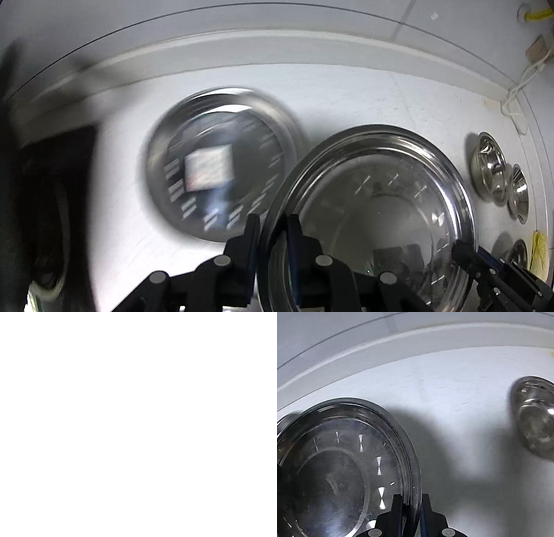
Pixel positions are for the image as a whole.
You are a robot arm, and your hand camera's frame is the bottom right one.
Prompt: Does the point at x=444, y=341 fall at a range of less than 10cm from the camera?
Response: No.

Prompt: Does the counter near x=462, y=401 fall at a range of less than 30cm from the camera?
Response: Yes.

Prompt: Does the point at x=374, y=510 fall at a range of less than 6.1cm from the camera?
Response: No.

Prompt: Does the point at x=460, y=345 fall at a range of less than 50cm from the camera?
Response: Yes.

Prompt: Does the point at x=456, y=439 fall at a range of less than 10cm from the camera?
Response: No.

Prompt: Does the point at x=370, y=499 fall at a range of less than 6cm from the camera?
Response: No.

